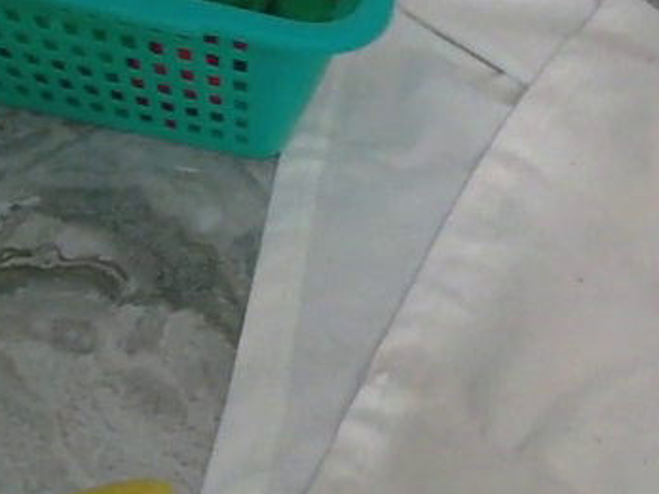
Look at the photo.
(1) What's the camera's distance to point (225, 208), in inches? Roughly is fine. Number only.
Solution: 14
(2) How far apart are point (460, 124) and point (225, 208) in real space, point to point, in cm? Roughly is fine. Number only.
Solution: 14
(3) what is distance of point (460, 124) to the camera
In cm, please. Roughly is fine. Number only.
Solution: 40
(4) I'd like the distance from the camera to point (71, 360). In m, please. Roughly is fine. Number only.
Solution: 0.29
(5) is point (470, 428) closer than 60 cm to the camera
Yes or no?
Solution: Yes
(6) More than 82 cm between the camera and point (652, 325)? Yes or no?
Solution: No
